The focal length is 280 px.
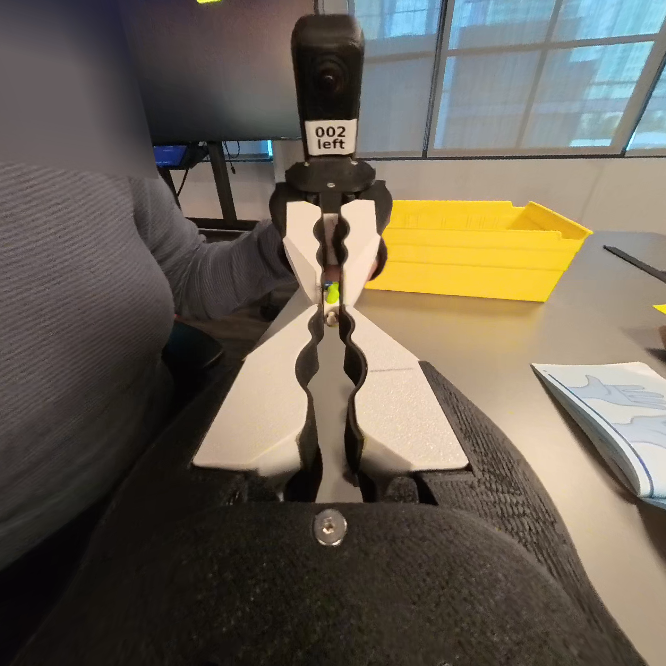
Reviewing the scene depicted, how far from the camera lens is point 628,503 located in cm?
18.2

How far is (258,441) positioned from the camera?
6.9 centimetres

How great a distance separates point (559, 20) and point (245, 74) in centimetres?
238.1

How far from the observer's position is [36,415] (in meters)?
0.188

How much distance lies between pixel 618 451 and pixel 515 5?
126.17 inches

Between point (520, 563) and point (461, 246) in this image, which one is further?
point (461, 246)

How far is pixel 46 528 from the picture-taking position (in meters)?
0.234

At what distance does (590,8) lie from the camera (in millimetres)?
1929

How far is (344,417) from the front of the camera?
24.5cm

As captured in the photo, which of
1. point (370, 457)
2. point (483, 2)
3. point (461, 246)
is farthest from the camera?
point (483, 2)

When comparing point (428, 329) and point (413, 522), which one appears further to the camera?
point (428, 329)

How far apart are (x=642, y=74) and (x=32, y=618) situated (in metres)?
3.725

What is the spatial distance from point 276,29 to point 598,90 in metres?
2.522

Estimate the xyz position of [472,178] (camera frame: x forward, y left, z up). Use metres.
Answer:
(2.522, -1.257, 1.395)

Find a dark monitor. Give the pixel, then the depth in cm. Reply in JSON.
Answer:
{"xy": [216, 72], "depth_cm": 126.9}

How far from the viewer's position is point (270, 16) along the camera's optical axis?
1.137 m

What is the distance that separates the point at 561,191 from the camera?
2.427m

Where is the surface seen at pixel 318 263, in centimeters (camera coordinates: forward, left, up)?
(17.2, 0.9, 4.3)
